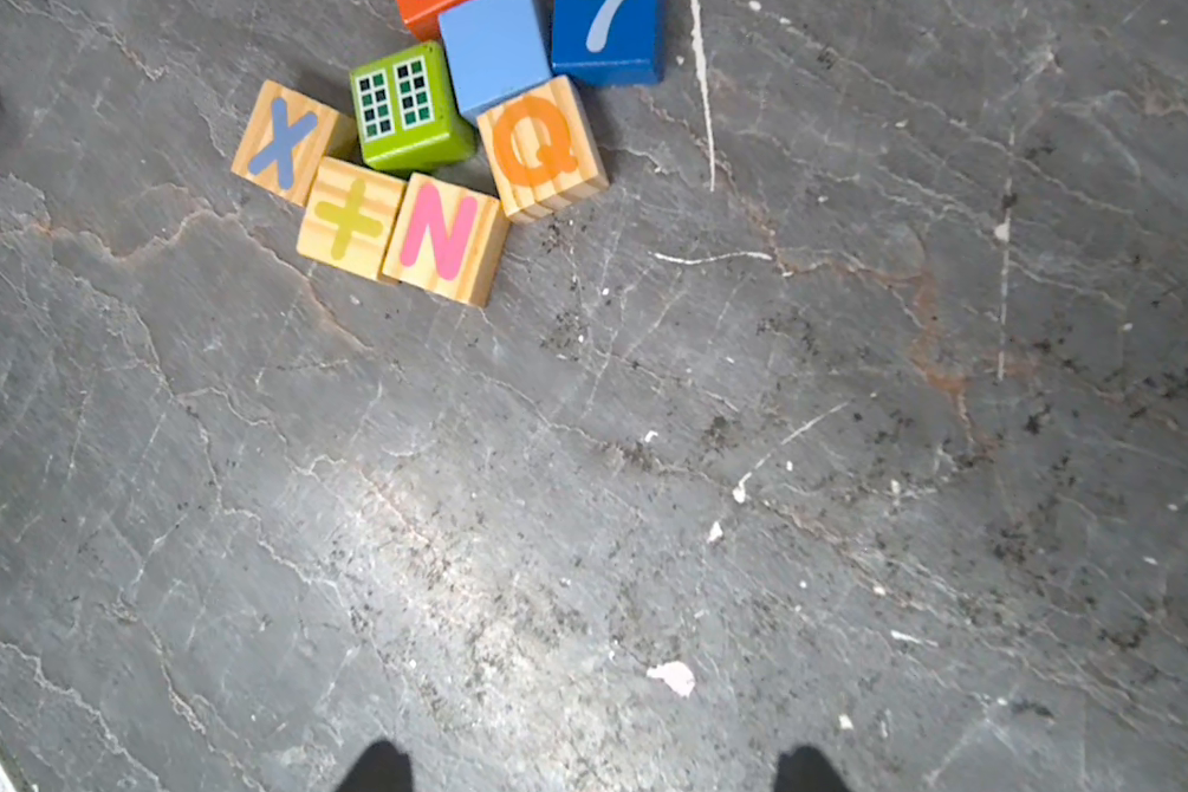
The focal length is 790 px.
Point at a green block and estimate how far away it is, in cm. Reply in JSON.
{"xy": [419, 135], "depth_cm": 22.8}
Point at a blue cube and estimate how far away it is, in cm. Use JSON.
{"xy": [608, 51], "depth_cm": 22.1}
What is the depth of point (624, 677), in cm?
22.2
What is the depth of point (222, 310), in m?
0.263
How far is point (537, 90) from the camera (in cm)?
22.6
